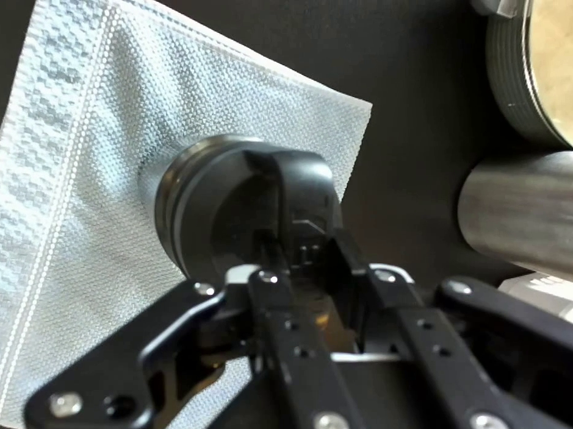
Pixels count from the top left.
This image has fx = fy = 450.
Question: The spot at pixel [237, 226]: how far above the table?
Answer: 24.1 cm.

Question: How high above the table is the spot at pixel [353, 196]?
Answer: 0.0 cm.

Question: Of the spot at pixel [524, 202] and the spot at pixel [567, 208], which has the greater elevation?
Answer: The spot at pixel [567, 208].

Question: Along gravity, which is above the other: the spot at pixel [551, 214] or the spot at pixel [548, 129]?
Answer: The spot at pixel [551, 214].

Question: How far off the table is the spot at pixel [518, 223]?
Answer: 7.6 cm.

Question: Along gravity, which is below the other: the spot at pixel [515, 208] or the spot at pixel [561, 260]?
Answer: The spot at pixel [515, 208].

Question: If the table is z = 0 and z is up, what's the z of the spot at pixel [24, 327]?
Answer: 0.0 cm.

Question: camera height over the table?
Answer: 43.2 cm.

